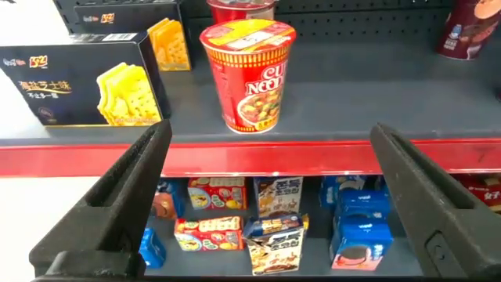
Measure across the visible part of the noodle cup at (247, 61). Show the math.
Actual span ≈ 11.9 cm
Edge pixels: (247, 19), (247, 131)
Apparent span = 131 - 19 = 112 px
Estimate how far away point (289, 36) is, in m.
0.230
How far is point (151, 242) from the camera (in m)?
0.519
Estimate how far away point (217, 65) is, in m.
0.231
